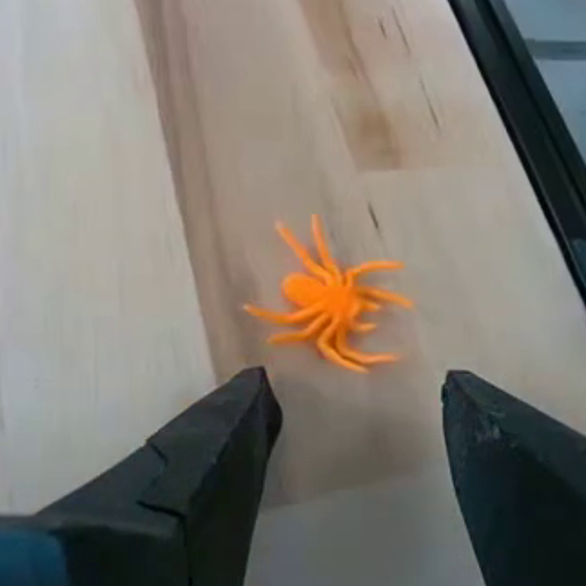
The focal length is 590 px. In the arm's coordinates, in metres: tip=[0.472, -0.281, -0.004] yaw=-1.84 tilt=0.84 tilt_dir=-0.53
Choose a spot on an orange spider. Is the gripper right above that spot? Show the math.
Orange spider: pixel (331, 303)
Spot straight below the gripper: (347, 411)
Error right in the image ≈ -0.004 m
Error up in the image ≈ 0.022 m
Image right, in the arm's axes = (cos(yaw), sin(yaw)) = (cos(-1.84), sin(-1.84)) = (-0.266, -0.964)
Image up, in the arm's axes = (-sin(yaw), cos(yaw)) = (0.964, -0.266)
Move = error right × image right + error up × image up = -0.004 × (-0.266, -0.964) + 0.022 × (0.964, -0.266) = (0.022, -0.002) m
Target = tip + move = (0.472, -0.281) + (0.022, -0.002) = (0.494, -0.283) m
Distance to move = √(0.022² + (-0.002)²) = 0.022 m
Lined up (within 0.02 m)? 0.022 ≥ 0.02, so no
